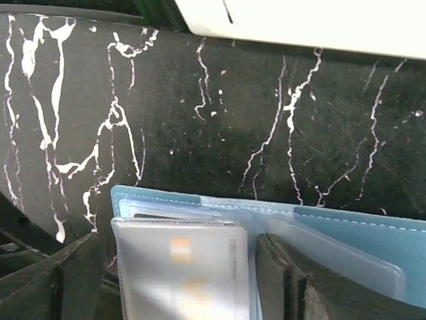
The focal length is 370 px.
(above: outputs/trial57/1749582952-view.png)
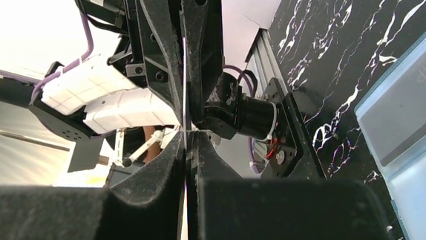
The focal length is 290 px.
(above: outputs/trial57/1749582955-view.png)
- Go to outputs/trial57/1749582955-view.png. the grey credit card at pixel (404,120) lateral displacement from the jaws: 160 mm right
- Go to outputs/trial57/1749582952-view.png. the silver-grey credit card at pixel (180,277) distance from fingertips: 15 mm
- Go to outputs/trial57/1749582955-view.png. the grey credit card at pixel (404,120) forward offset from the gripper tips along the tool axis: 43 mm
